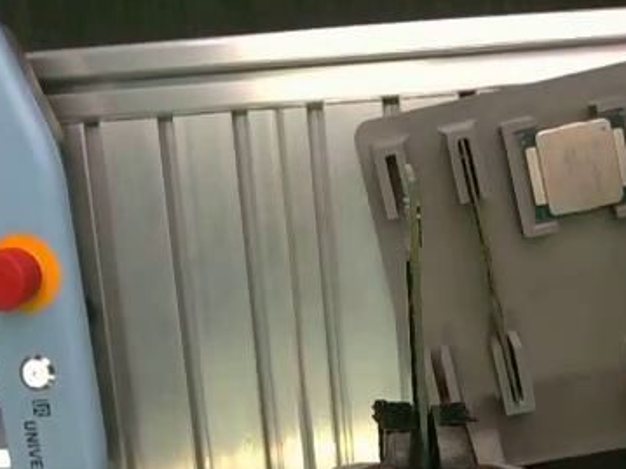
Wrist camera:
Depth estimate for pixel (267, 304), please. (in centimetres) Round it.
approx. 38 cm

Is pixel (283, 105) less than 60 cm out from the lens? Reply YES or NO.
YES

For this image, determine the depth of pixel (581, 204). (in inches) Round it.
approx. 13 in

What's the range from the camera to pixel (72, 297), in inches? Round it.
approx. 14 in

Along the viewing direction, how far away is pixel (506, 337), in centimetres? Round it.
approx. 34 cm

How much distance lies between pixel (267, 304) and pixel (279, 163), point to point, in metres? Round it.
approx. 0.08 m

